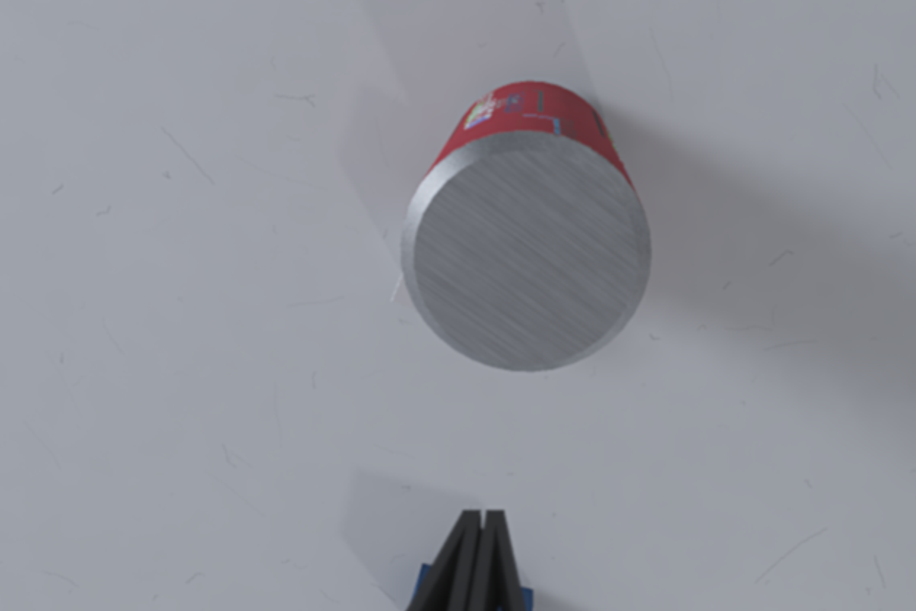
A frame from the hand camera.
[request] how to center the jaws on the can? left or right, up or down, how much
Reply in plain English.
[reply] Go 0.2 cm right and 0.6 cm up.
[request] Robot self-check: advance 8 cm in gripper direction; still short of the can?
[reply] Yes
[request] Left or right: where is the spot at (325,504) relative to the jaws? Reply in plain English.
[reply] My answer: left.
[request] In the approach direction, what's the distance between the fingertips and the spot at (325,504)? Reply in plain English.
[reply] Approximately 22.6 cm.
